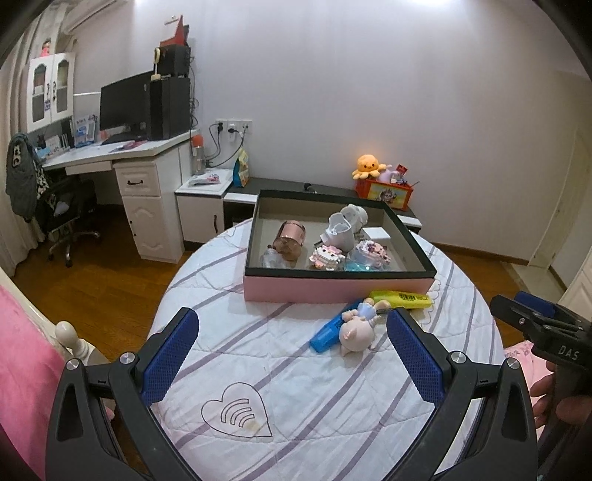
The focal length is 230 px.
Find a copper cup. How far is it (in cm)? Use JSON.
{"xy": [291, 236], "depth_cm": 34.1}
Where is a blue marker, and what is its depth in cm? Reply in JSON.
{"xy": [328, 336], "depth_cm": 24.5}
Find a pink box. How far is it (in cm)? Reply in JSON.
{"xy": [411, 273], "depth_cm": 28.4}
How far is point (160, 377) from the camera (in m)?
0.064
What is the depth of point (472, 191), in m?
1.394
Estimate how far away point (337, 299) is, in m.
0.300
